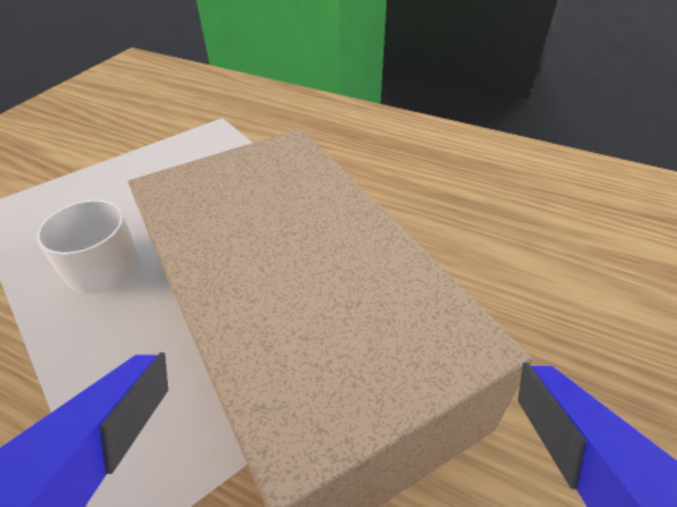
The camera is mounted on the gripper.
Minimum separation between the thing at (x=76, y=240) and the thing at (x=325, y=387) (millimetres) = 13
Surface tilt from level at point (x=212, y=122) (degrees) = 1
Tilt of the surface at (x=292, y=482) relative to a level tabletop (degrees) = 0
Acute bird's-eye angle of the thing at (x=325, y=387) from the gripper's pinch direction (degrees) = 58
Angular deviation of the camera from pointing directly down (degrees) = 45
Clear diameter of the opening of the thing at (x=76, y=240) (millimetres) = 50
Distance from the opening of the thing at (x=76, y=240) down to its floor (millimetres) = 36
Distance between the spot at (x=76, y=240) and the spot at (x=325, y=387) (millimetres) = 247
